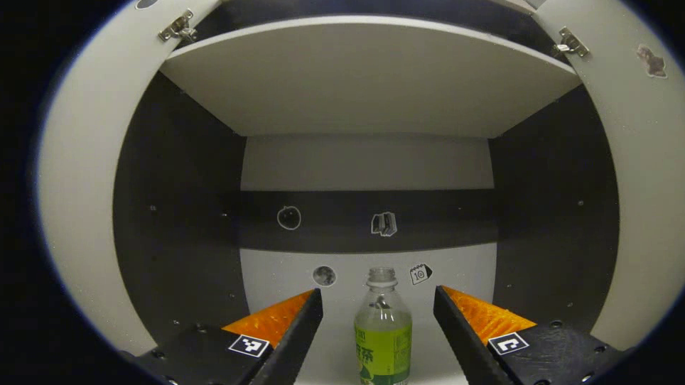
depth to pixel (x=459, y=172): 40 centimetres.
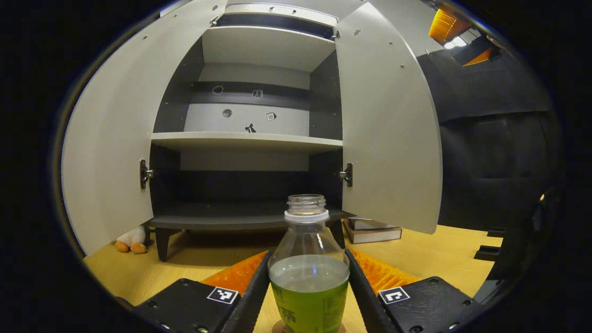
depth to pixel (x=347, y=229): 57 centimetres.
